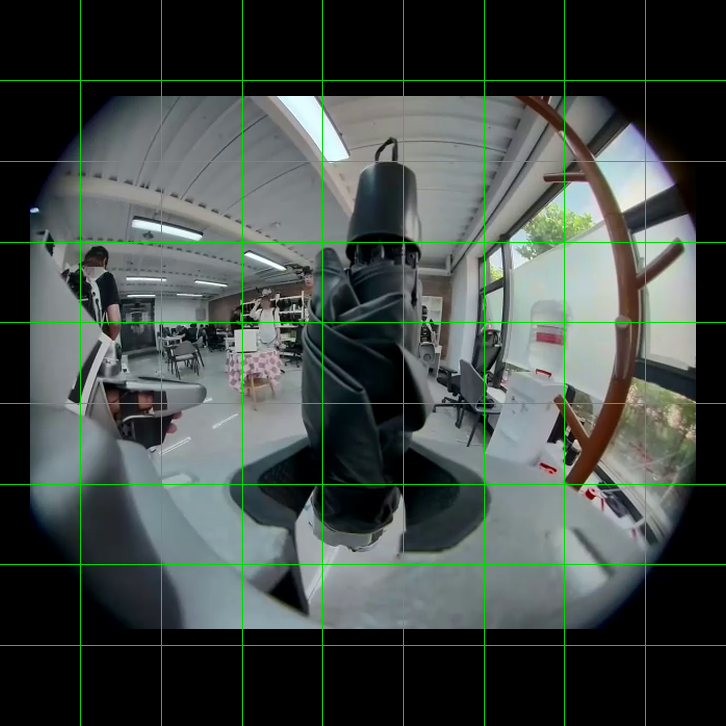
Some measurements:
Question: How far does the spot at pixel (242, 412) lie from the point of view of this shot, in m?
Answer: Depth: 1.66 m.

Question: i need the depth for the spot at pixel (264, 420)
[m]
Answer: It's about 1.59 m away.

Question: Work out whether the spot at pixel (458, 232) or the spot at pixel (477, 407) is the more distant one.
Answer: It would be the spot at pixel (458, 232).

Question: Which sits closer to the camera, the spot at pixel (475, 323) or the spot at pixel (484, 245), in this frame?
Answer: The spot at pixel (484, 245) is closer.

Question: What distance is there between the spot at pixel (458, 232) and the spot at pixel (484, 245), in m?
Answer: Roughly 0.53 m in a straight line.

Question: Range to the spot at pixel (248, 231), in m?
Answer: The spot at pixel (248, 231) sits about 2.01 m away.

